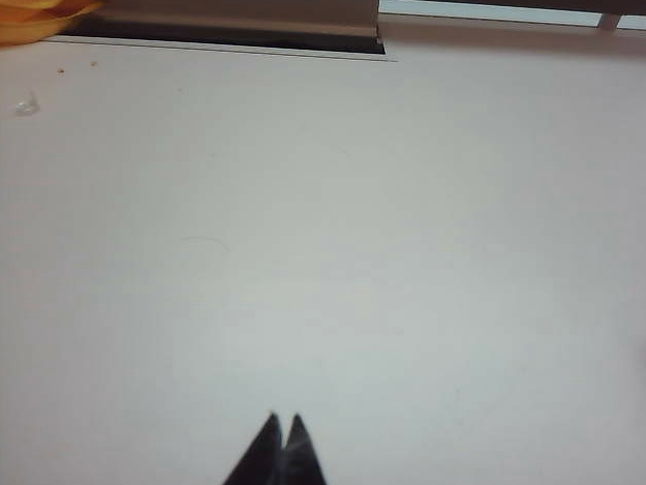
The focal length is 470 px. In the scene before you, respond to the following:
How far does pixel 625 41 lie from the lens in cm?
59.2

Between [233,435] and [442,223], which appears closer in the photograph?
[233,435]

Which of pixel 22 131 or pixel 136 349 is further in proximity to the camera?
pixel 22 131

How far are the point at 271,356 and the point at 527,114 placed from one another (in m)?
0.34

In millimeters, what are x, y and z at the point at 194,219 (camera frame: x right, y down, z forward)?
(-82, -14, 300)

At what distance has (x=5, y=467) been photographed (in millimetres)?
185

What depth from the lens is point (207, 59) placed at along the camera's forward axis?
484 mm

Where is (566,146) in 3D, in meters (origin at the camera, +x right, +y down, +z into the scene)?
(0.204, -0.080, 0.391)

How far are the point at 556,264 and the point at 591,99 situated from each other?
0.26m

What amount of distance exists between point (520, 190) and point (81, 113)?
13.87 inches

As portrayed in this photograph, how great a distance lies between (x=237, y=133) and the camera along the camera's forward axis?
0.38 metres

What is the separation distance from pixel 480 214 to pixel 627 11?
1.619 ft

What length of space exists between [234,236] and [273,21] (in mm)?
385

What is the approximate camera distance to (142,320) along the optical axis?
0.791ft

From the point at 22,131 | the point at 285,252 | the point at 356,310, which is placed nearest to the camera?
the point at 356,310

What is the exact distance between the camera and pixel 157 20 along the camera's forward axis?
1.828ft

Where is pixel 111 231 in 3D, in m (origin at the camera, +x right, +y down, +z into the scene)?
(-0.129, -0.007, 0.288)

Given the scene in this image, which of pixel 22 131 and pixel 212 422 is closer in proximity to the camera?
pixel 212 422

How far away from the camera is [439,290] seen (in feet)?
0.87

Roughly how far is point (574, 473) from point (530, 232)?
0.16m

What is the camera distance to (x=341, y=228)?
301 mm

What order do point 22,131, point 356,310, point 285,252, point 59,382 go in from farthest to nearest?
point 22,131
point 285,252
point 356,310
point 59,382

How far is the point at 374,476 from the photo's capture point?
0.622 feet
